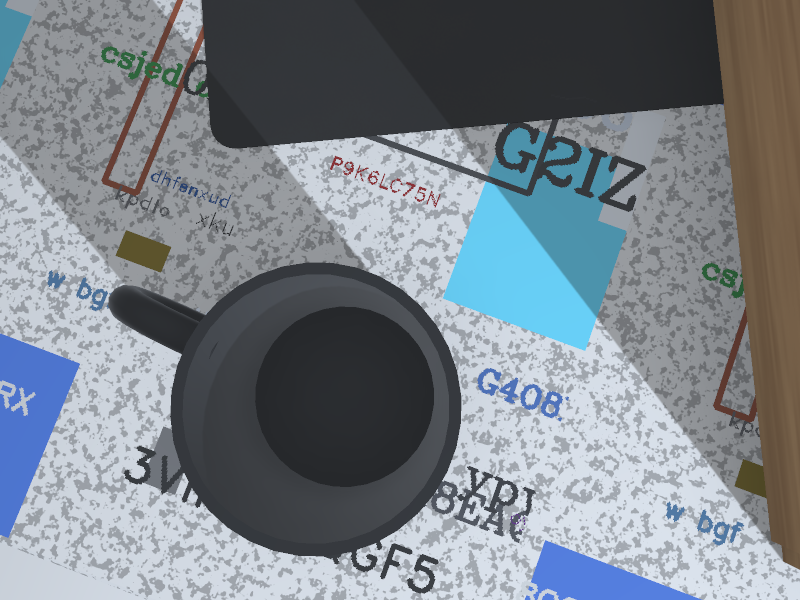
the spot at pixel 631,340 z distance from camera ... 27.3 cm.
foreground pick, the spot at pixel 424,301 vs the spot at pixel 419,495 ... The spot at pixel 419,495.
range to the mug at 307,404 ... 26.7 cm.
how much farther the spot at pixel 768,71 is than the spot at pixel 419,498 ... 7.0 cm.
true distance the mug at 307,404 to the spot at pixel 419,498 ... 9.8 cm.
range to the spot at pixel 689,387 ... 27.1 cm.
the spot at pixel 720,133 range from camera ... 28.1 cm.
